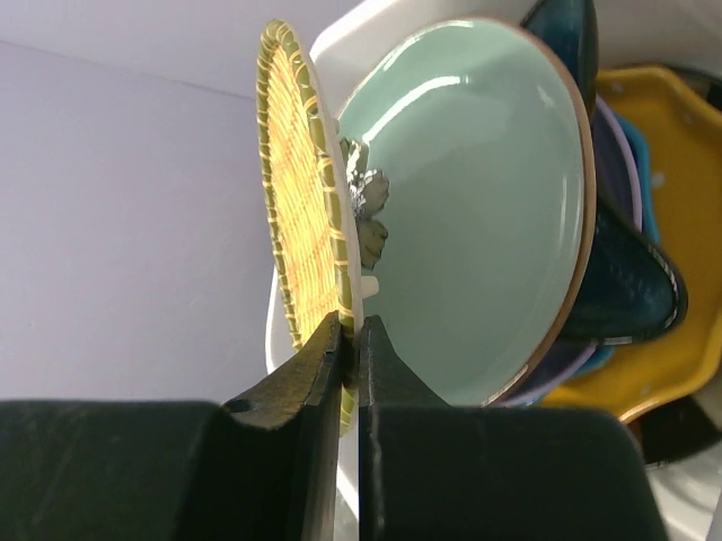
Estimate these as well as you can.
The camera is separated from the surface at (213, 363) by 83.8 cm.
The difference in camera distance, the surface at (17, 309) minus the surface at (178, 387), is -12.8 cm.
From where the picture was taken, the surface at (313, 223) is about 19.4 cm away.
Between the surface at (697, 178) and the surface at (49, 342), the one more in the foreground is the surface at (697, 178).
